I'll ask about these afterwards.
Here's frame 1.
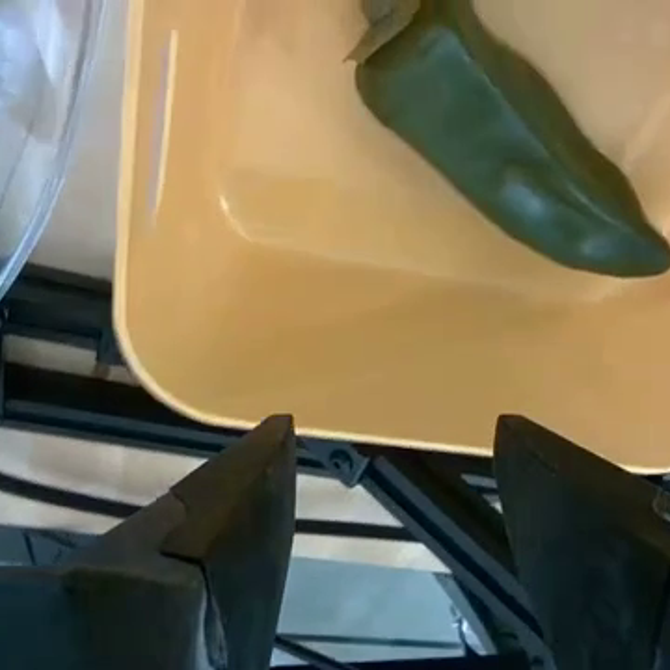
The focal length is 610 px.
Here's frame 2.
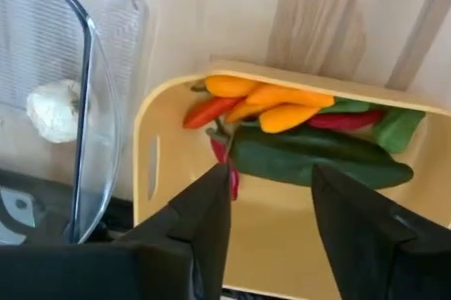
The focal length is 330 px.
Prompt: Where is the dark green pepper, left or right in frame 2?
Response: right

